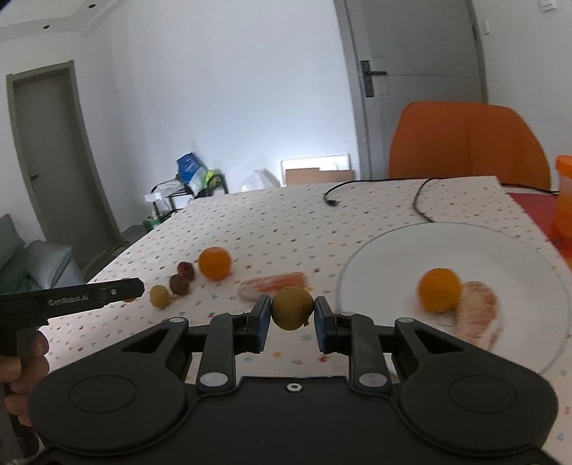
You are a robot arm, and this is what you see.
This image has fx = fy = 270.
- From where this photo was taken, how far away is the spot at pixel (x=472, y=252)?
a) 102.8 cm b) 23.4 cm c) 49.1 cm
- b
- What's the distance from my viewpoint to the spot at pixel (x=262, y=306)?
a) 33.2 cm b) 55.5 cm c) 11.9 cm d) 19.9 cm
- c
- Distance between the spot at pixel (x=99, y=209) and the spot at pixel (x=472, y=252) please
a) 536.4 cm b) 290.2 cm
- b
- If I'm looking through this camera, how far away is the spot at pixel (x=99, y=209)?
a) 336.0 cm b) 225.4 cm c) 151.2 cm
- b
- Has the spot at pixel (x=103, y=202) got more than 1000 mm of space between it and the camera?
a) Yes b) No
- a
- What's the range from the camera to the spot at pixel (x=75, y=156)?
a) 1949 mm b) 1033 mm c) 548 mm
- a
